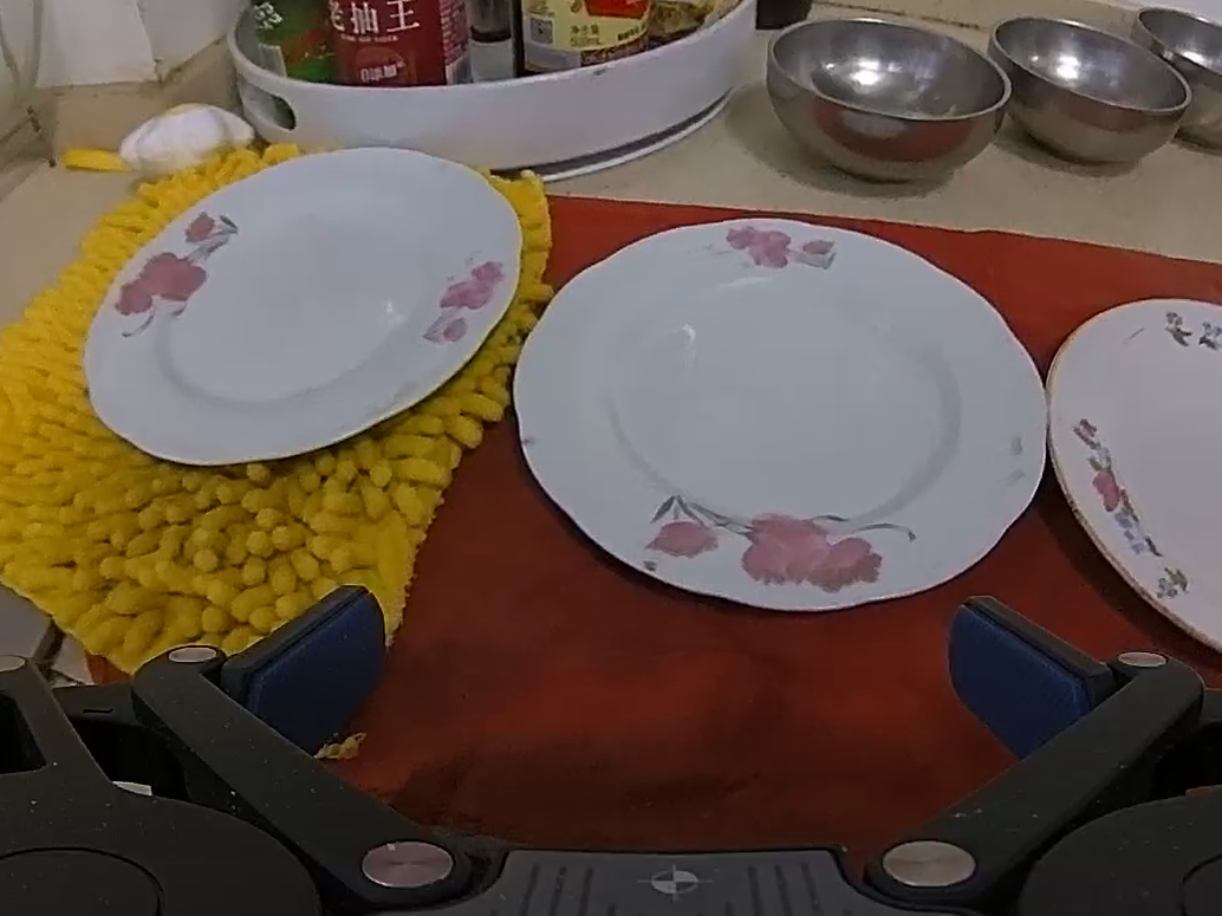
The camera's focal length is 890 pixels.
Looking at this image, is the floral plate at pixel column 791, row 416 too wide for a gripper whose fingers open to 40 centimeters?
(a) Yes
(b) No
(b) No
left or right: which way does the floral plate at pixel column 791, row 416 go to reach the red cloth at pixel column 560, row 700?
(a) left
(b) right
(a) left
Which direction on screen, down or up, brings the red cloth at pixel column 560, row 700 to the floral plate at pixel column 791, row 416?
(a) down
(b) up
(b) up
